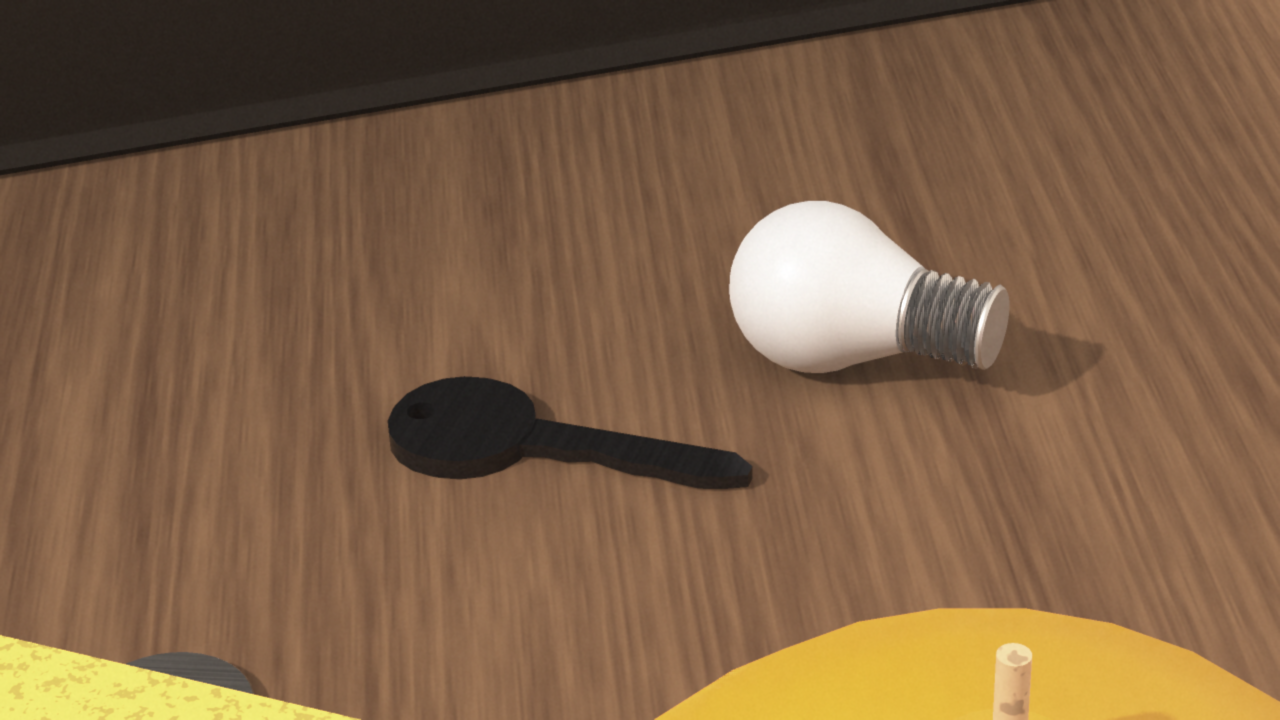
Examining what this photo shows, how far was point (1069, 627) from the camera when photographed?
0.691ft

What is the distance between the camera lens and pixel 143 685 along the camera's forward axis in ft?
0.913

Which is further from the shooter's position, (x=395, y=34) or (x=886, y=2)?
(x=886, y=2)

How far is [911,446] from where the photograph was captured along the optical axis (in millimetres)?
354

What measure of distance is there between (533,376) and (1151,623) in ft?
0.317

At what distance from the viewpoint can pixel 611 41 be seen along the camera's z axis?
442 mm

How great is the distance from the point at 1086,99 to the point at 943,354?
0.306 feet

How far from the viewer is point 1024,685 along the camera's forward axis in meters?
0.185

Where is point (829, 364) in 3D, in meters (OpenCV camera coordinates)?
(0.026, 0.001, 0.361)

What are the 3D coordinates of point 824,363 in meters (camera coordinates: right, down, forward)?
(0.025, 0.000, 0.361)

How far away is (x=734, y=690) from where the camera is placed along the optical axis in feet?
0.682

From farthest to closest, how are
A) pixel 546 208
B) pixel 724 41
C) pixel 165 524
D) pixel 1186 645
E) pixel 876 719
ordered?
pixel 724 41
pixel 546 208
pixel 165 524
pixel 1186 645
pixel 876 719

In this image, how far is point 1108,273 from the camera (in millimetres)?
389

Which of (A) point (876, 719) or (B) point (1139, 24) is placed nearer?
(A) point (876, 719)

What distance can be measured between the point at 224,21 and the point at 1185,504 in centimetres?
16.9

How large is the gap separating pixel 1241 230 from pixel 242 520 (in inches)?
6.19

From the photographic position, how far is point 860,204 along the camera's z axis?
40.8cm
